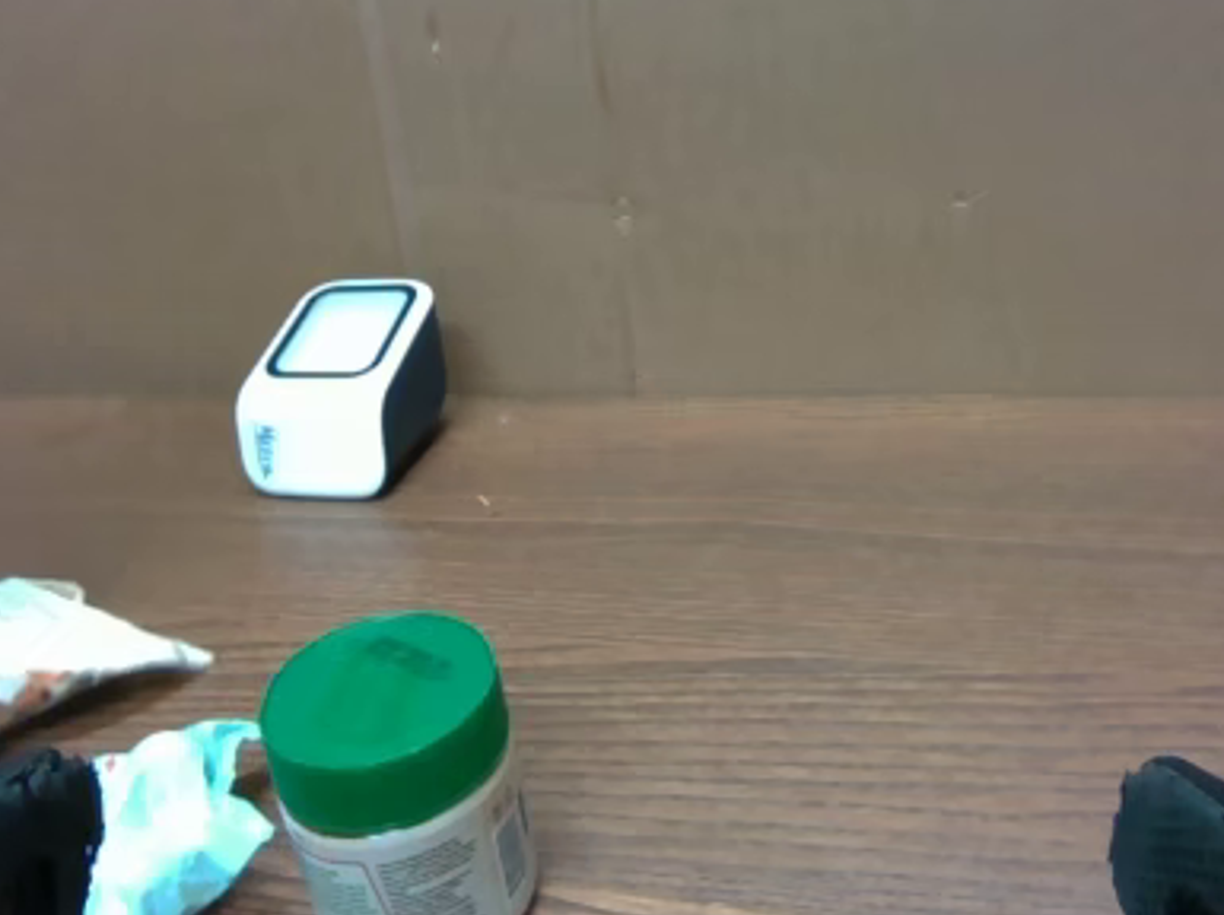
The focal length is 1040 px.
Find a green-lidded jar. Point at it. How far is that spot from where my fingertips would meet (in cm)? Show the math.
Where the fingertips would meet: at (624, 806), depth ~ 9.5 cm
Green-lidded jar: at (386, 706), depth ~ 27.5 cm
Ahead = object depth - fingertip depth = 27.5 - 9.5 = 18.0 cm
Right of the fingertips ~ -6.4 cm
Down from the fingertips ~ 4.0 cm
Straight-line distance = sqrt(ahead**2 + right**2 + down**2) = sqrt(18.0**2 + (-6.4)**2 + 4.0**2) = 19.5 cm
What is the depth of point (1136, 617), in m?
0.406
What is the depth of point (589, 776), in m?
0.359
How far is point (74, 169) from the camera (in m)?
0.710
